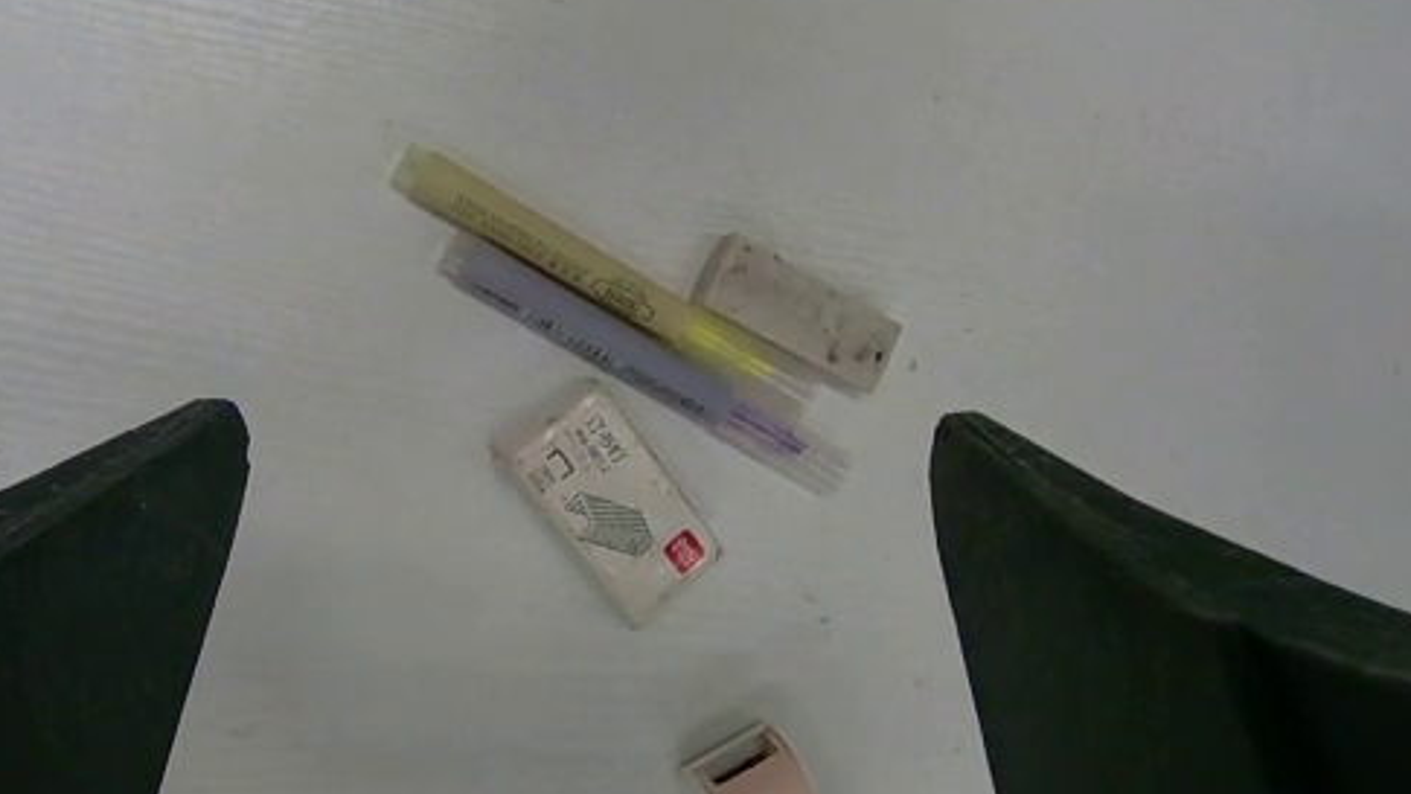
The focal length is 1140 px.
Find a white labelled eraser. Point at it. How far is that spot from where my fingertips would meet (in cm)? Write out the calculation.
Where the fingertips would meet: at (580, 429), depth ~ 14.9 cm
White labelled eraser: at (580, 458), depth ~ 26.8 cm
Forward = object depth - fingertip depth = 26.8 - 14.9 = 11.9 cm
Right of the fingertips ~ -0.5 cm
Down from the fingertips ~ 2.0 cm
Total distance = sqrt(forward**2 + right**2 + down**2) = sqrt(11.9**2 + (-0.5)**2 + 2.0**2) = 12.1 cm
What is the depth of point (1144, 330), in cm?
33.5
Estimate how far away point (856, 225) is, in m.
0.306
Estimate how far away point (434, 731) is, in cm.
27.3
